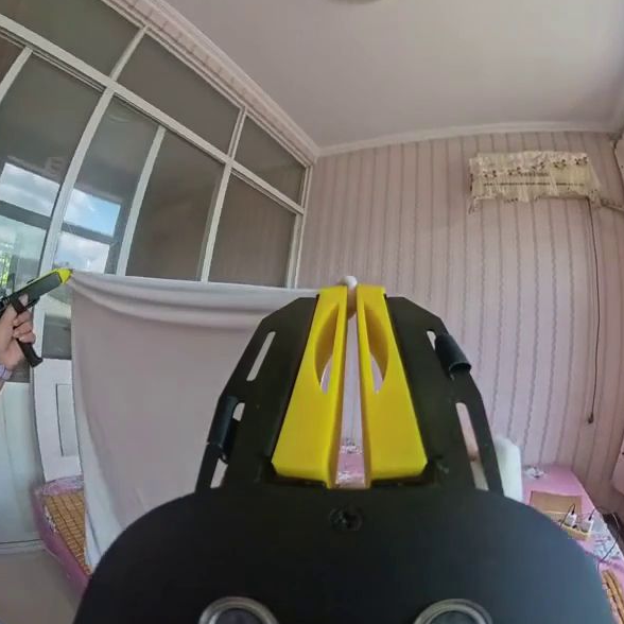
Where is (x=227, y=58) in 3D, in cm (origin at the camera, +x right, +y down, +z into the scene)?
(-73.8, -196.6, 176.8)

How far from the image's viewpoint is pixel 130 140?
1.528 m

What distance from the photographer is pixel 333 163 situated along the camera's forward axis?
9.519ft

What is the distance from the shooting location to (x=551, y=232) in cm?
170.9

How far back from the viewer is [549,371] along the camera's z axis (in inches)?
65.58

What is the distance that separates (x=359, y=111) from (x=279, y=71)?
81.7 centimetres

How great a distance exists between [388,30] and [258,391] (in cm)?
229.6

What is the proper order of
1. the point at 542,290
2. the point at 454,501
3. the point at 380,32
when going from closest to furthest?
the point at 454,501
the point at 380,32
the point at 542,290

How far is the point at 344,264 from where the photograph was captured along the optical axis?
269.8 centimetres

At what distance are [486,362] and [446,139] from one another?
79.49 inches

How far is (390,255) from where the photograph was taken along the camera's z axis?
2.457m

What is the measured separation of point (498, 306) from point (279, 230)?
2.072 meters

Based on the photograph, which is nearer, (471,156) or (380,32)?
(380,32)

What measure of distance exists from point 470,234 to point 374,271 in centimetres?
88.5

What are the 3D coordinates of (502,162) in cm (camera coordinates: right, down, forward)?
(148.6, -115.9, 181.7)

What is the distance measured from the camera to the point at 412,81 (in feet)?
5.786

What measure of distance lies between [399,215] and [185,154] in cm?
183.7

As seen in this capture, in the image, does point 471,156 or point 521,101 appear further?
point 471,156

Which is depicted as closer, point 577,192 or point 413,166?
point 577,192

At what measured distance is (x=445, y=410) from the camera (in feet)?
0.220

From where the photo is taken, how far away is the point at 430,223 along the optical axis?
2.284 metres

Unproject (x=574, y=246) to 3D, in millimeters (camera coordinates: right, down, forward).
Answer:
(1936, -446, 1598)

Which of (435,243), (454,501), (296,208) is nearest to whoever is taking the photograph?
(454,501)
